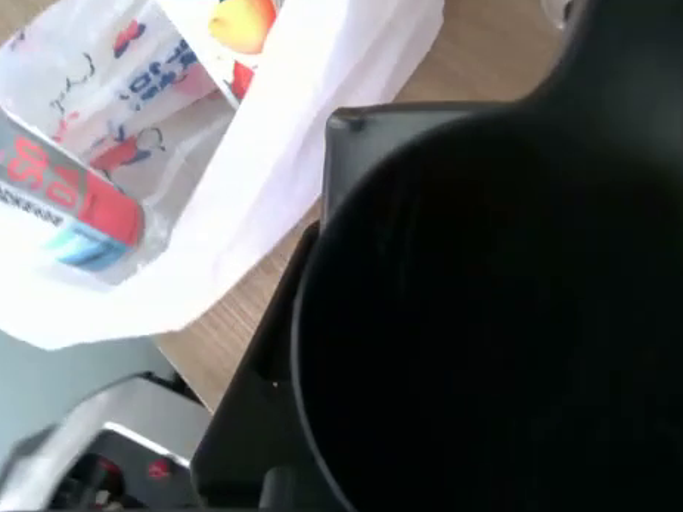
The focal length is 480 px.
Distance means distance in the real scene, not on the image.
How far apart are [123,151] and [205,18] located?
0.13 meters

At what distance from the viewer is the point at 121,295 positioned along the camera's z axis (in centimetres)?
27.6

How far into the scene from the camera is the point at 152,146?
364 millimetres

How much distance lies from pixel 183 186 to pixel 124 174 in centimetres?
4.5

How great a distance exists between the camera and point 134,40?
1.136 feet

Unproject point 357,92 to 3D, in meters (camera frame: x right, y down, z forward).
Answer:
(0.011, -0.107, 0.311)

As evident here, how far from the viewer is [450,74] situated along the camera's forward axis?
31.1 cm

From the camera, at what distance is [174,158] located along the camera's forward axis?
35.9 cm

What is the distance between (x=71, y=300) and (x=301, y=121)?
0.17 m

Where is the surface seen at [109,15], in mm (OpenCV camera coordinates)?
(-159, -166, 339)

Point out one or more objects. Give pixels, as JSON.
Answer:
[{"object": "bag", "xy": [270, 185]}]

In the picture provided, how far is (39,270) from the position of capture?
28.1 cm

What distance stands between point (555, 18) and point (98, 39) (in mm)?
309

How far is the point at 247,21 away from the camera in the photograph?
28.4 centimetres

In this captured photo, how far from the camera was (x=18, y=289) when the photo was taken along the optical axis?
269 millimetres
